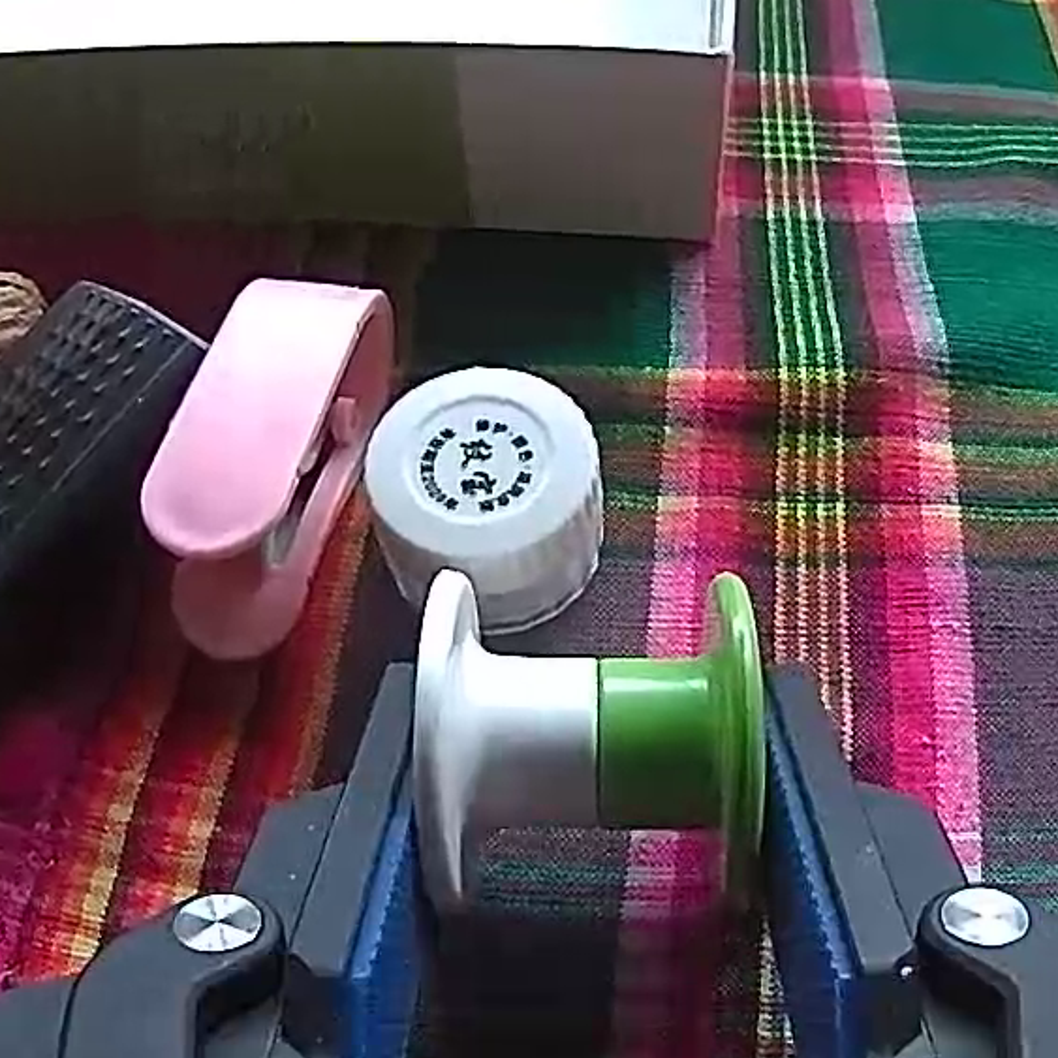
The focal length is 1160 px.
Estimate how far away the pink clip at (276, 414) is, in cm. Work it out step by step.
True size: about 4.6 cm
Opposite edges: (184, 634), (331, 286)
Size in the image = sqrt((331 - 184)^2 + (634 - 286)^2) = 378 px
Distance = focal length * true size / size in the image = 1160 * 4.6 / 378 = 14.1 cm
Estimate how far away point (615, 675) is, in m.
0.103
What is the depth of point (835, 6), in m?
0.221
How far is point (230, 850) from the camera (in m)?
0.119
